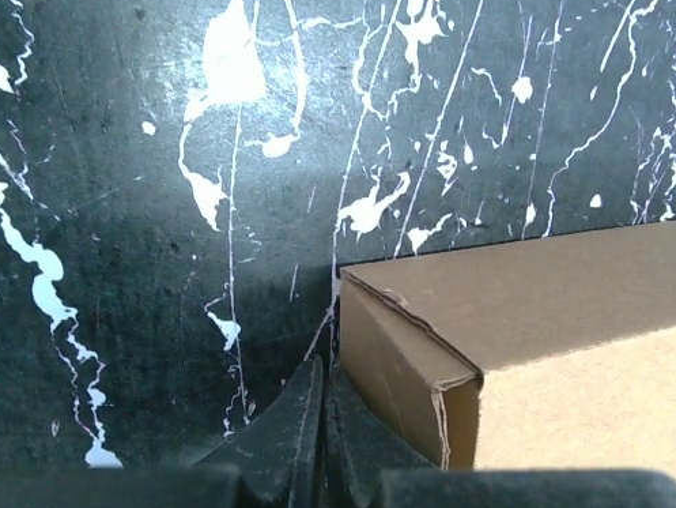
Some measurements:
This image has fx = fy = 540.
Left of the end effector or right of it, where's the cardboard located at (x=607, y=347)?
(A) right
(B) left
(A)
